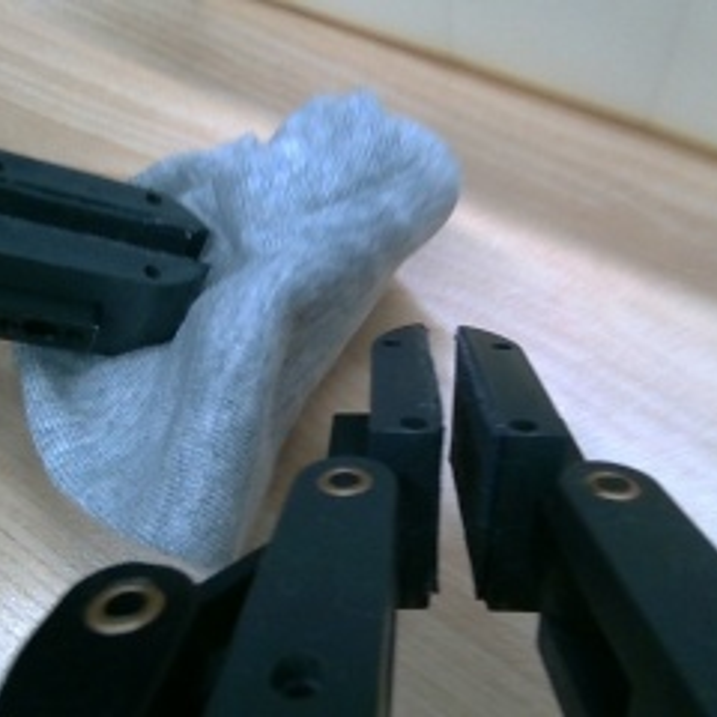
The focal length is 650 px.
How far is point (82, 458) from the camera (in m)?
0.113
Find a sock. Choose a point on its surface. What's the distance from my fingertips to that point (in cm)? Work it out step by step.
Where the fingertips would meet: at (438, 396), depth ≈ 11.2 cm
Sock: at (264, 300), depth ≈ 9.2 cm
Forward = object depth - fingertip depth = 9.2 - 11.2 = -2.0 cm
Right of the fingertips ≈ -2.6 cm
Down from the fingertips ≈ -1.5 cm
Distance = sqrt(forward^2 + right^2 + down^2) = sqrt((-2.0)^2 + (-2.6)^2 + (-1.5)^2) = 3.6 cm
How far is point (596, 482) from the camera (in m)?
0.067
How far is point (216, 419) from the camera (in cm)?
9.7
